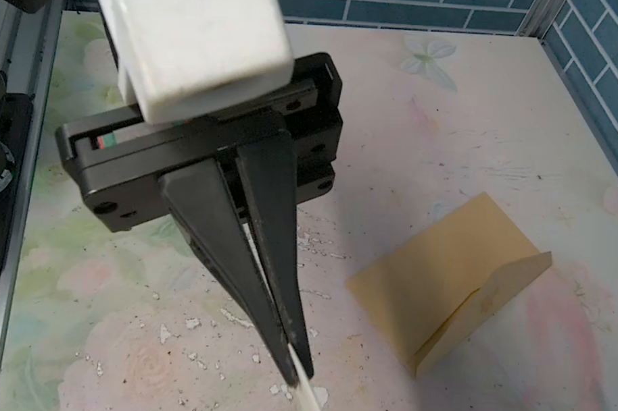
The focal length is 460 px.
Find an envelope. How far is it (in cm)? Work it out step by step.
Location: (440, 285)
Endpoints: (416, 235), (485, 320)
Apparent size = √((485 − 416)² + (320 − 235)²) = 109 px
Physical size ≈ 11.0 cm
Distance from the camera = focal length × physical size / apparent size = 460 × 11.0 / 109 = 46.4 cm
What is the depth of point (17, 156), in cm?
45.3
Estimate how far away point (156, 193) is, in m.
0.16
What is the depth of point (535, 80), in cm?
70.1
